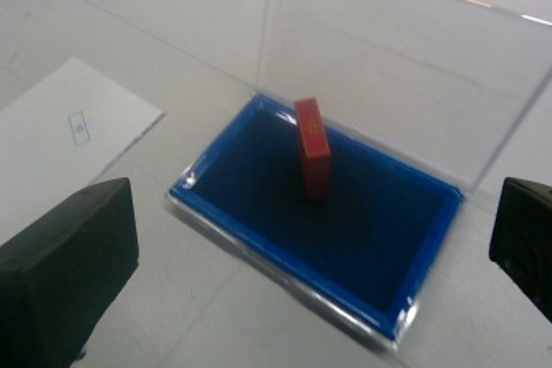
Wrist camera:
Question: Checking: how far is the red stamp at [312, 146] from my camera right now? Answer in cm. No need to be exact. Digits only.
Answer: 15

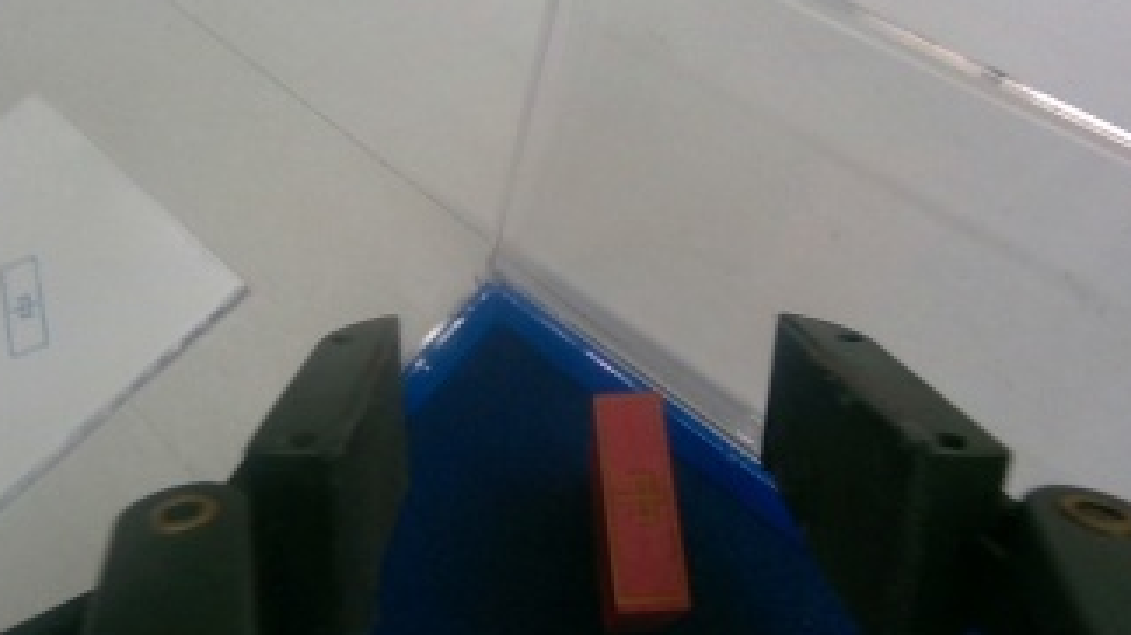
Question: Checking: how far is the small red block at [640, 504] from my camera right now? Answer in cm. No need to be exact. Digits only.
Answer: 13

